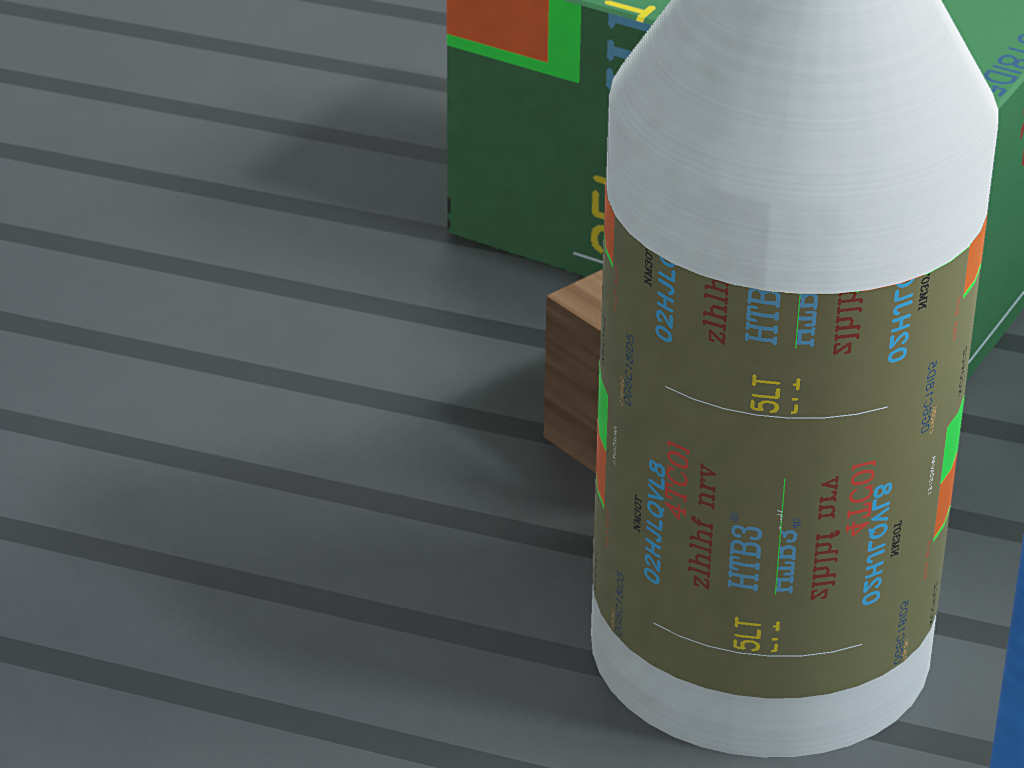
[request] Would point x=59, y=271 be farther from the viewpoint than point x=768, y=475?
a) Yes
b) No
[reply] a
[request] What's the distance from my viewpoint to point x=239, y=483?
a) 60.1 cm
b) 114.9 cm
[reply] a
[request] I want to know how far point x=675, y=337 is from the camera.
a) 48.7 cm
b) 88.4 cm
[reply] a
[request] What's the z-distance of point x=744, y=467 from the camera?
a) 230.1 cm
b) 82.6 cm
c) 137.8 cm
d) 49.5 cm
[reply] d
